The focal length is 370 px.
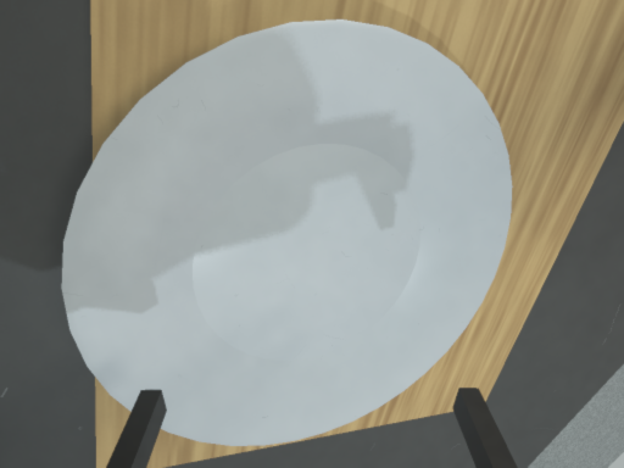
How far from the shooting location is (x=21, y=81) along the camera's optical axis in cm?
11.8

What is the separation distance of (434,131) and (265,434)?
0.174 m

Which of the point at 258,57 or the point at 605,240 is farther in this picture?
the point at 605,240

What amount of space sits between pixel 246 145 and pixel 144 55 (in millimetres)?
44

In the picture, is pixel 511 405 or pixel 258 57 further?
pixel 511 405

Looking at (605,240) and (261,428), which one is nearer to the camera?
(261,428)

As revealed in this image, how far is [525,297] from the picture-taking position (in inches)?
10.25

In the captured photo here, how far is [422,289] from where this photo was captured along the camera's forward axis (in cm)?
20.8

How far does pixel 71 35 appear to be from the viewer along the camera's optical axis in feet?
0.385

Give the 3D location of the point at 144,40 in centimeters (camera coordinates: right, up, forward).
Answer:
(-5.6, 6.4, 12.3)

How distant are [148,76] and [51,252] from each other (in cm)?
7.7

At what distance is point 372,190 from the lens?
0.569 ft

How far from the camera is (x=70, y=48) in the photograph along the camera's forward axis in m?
0.119

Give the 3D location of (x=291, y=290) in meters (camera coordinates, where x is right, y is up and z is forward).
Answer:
(-0.010, -0.028, 0.181)

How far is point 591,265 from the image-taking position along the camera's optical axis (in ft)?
0.910

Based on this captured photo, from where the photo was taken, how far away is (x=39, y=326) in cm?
15.2

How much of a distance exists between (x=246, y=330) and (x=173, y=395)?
4.2cm
